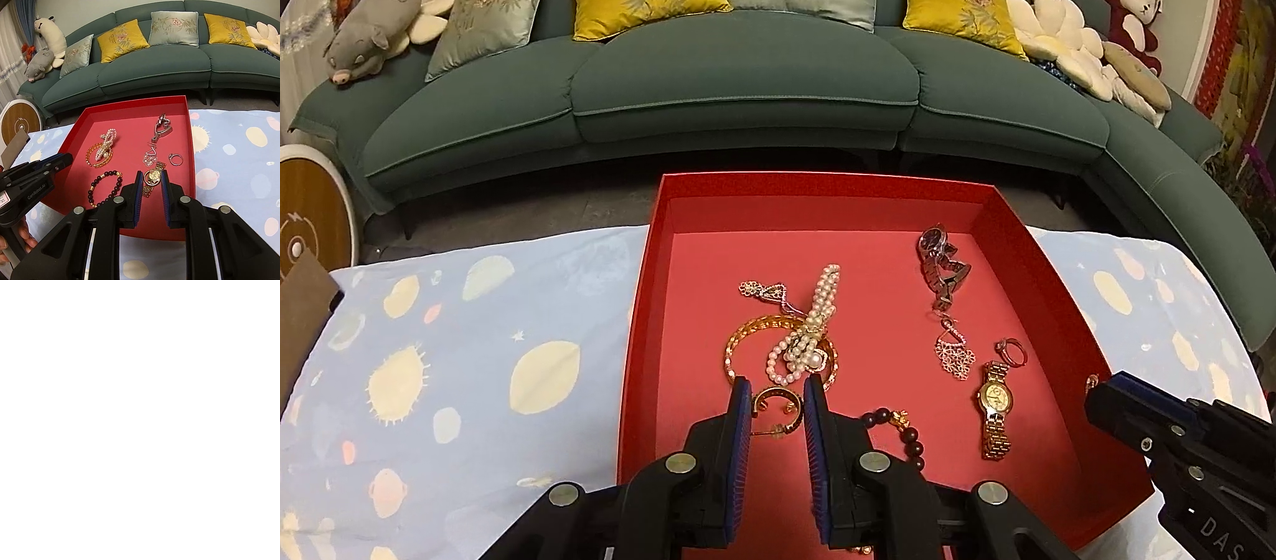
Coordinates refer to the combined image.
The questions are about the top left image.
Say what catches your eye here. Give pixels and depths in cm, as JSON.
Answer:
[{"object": "gold watch", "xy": [153, 177], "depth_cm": 19.1}]

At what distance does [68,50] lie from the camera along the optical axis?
1049 millimetres

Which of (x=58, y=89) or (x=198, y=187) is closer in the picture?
(x=198, y=187)

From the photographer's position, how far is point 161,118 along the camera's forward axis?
9.96 inches

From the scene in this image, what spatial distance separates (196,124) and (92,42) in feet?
4.52

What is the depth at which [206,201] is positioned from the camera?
0.15 metres

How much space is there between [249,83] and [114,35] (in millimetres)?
1113

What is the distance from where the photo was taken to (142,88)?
77.7cm

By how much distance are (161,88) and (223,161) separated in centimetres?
68.2

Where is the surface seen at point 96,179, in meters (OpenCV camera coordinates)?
(-0.076, 0.068, 0.215)

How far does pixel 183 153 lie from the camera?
21.0 centimetres

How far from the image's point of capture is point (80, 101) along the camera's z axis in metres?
0.94

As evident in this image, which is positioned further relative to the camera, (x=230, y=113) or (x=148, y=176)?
(x=230, y=113)

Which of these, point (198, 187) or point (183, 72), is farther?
point (183, 72)

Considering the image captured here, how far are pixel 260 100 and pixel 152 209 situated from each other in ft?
4.01

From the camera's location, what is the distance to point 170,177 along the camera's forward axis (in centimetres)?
19.1

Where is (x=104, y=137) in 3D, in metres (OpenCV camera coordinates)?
(-0.079, -0.007, 0.285)

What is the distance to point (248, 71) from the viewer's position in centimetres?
49.7
